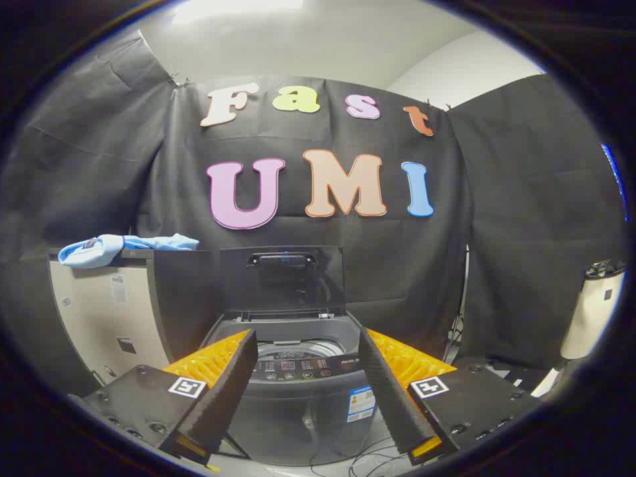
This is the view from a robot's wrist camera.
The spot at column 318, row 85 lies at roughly 86.4 cm from the camera.
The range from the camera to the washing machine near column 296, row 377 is 29.4 cm.
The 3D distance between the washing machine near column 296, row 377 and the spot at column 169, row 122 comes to 122.3 cm.
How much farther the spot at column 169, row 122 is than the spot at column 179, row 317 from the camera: 38.1 cm.
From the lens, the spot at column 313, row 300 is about 60.5 cm away.
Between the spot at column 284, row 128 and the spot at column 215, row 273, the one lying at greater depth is the spot at column 284, row 128.
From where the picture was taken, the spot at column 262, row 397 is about 26.5 cm away.
